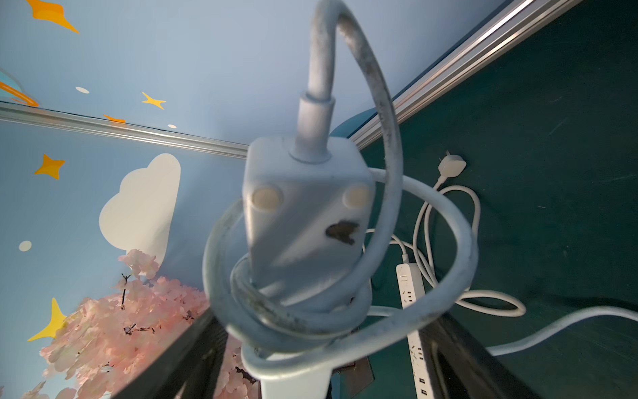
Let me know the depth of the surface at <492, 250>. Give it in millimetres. around 322 mm
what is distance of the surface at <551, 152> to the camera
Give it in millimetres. around 269 mm
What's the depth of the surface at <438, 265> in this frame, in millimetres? around 401 mm
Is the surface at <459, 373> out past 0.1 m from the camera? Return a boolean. false
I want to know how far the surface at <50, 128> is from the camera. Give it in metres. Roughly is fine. around 0.57 m
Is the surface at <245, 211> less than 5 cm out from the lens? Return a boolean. false
